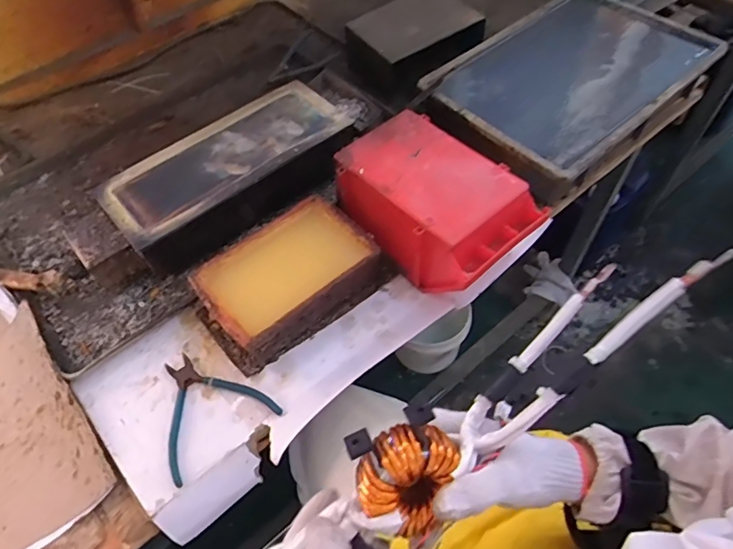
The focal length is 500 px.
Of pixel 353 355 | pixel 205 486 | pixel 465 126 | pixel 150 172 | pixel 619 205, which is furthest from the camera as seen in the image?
pixel 619 205

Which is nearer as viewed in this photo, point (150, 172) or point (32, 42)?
point (150, 172)

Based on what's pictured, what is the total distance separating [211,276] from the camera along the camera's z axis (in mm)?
597

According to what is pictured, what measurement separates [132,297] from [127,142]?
0.331m

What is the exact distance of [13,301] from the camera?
0.642 m

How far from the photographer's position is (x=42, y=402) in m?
0.600

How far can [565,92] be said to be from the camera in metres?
0.866

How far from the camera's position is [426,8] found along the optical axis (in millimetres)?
910

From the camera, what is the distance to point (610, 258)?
5.816 ft

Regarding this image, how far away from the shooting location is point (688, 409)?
139.0cm

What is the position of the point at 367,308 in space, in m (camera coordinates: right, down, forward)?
(0.001, 0.043, 0.634)

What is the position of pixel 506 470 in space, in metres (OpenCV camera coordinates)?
(0.098, 0.137, 0.350)

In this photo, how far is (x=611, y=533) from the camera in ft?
1.264

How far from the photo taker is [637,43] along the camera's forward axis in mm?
847

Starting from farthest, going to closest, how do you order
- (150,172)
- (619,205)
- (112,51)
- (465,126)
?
(619,205), (112,51), (465,126), (150,172)

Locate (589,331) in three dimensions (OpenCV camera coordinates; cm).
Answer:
(68.6, 17.6, 154.5)

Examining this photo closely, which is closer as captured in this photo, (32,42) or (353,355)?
(353,355)

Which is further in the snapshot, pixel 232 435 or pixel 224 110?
pixel 224 110

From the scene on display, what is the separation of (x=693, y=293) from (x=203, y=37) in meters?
1.563

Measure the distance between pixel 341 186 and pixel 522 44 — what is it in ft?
1.539

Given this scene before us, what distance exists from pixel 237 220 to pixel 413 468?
46.4 cm

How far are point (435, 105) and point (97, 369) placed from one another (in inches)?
23.73

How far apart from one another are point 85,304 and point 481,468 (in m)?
0.553
